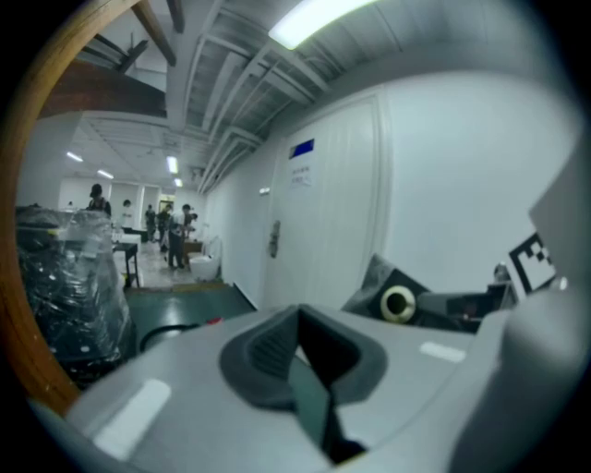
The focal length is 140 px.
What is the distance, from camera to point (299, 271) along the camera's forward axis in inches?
40.05

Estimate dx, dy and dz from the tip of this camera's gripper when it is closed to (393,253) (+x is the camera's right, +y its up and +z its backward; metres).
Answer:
(0.448, -0.030, -0.464)

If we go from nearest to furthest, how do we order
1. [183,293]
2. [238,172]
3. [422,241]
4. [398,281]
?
[398,281] < [422,241] < [183,293] < [238,172]

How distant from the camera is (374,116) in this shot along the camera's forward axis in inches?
24.56

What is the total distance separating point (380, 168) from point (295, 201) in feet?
2.135

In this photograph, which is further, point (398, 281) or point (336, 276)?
point (336, 276)

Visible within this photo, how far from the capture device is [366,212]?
688 mm

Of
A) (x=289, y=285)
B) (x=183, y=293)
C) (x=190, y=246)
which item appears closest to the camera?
(x=289, y=285)

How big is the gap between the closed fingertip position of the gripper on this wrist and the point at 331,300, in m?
0.809

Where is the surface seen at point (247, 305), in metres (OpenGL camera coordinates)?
(-0.667, -0.934, -1.695)

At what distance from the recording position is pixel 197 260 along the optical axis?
2642mm

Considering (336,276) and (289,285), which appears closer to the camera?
(336,276)

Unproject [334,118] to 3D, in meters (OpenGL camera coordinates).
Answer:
(0.284, 0.877, -0.838)

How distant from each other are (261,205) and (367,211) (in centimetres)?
117.9

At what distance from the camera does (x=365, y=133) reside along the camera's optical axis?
2.232 feet

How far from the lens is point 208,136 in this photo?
5.641 feet

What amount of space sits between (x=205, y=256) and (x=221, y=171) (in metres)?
2.160

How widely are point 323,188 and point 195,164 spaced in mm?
4120

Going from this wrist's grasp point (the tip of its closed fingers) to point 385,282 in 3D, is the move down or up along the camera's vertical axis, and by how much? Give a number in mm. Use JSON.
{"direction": "down", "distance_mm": 34}

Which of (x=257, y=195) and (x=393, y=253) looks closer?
(x=393, y=253)

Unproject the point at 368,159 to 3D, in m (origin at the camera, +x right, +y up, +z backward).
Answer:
(0.406, 0.432, -0.674)

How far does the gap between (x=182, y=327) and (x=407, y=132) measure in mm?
2280

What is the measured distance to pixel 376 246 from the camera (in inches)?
24.80

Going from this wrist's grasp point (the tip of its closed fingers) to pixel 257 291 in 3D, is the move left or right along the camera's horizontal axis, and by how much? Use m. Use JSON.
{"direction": "left", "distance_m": 0.474}

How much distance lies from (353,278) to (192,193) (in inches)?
220.43

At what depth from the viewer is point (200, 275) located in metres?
2.642

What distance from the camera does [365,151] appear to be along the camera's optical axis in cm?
68.6
